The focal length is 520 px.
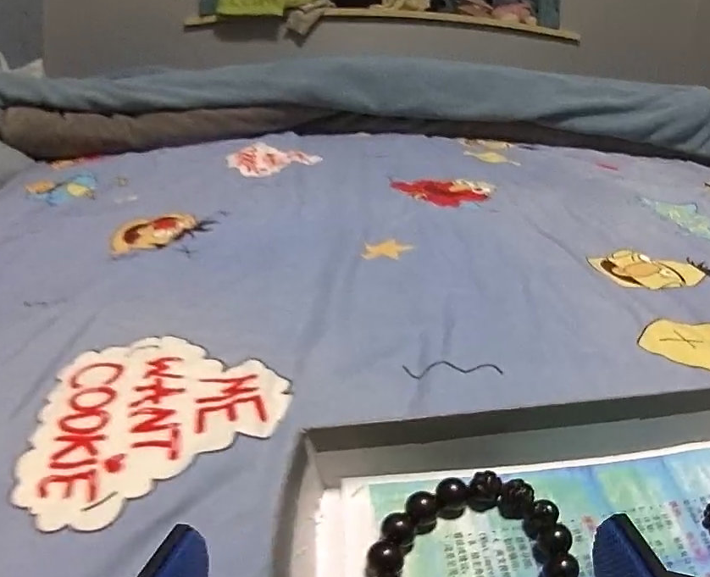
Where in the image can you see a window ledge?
(386,15)

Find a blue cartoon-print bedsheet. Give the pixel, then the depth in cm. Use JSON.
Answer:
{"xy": [318, 302], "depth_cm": 38.2}

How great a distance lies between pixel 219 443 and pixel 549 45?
2277mm

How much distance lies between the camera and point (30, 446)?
0.239m

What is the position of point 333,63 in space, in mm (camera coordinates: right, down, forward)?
(-51, -466, 1004)

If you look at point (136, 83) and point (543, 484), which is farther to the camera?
point (136, 83)

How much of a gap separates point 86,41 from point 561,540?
241.8 cm

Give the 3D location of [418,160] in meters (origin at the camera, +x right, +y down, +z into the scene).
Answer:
(0.096, -0.203, 0.800)

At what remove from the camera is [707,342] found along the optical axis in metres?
0.317

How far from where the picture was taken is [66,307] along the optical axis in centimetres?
38.8

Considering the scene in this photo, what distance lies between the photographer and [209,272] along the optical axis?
434 millimetres

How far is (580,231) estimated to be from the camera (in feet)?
1.719

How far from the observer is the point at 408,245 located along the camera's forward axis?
1.572 ft

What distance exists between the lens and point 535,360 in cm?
30.4

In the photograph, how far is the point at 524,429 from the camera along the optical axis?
21.5 centimetres

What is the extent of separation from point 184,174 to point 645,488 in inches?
27.90

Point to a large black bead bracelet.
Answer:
(471, 573)

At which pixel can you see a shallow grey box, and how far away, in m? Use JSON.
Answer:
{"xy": [556, 409], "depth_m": 0.213}

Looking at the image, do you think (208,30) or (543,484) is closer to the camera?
(543,484)

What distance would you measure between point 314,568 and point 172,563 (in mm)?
107

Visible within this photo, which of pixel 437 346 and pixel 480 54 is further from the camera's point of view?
pixel 480 54
